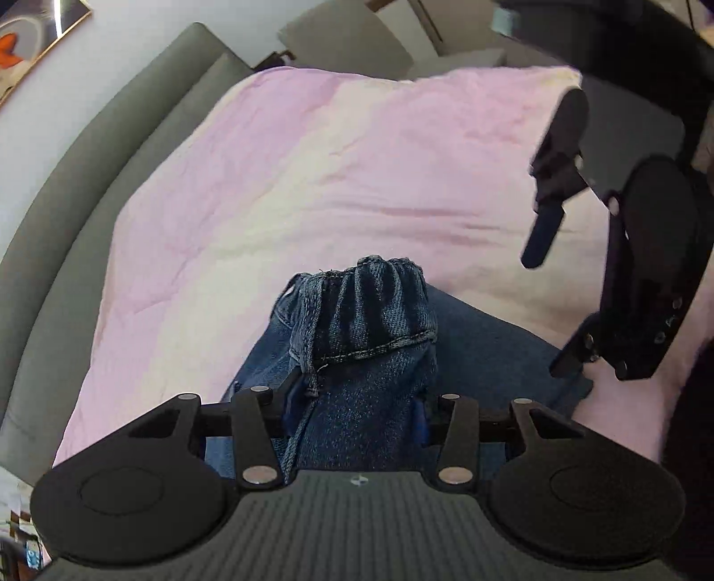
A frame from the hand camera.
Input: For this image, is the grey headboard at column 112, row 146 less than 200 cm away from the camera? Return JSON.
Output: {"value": true}
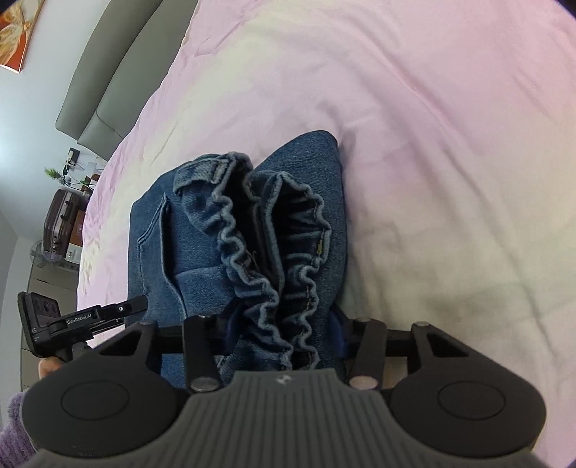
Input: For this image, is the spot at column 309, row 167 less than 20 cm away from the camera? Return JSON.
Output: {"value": true}
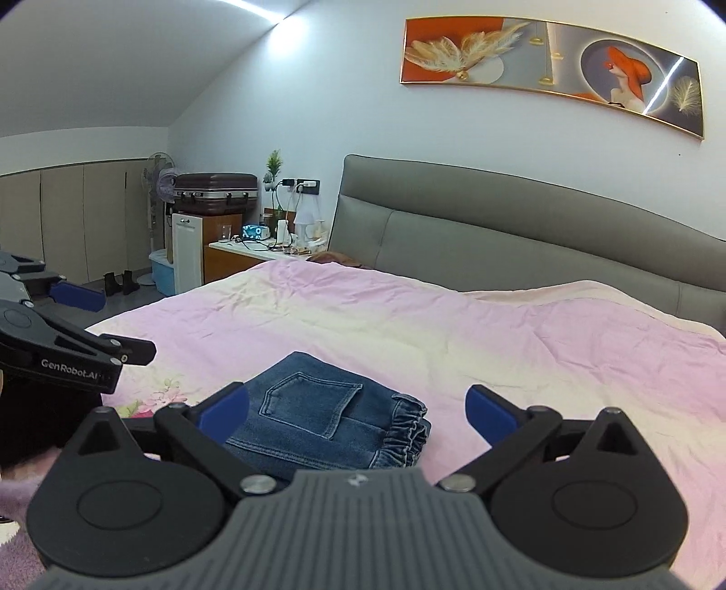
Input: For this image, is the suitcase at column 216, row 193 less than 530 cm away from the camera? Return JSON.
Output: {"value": true}
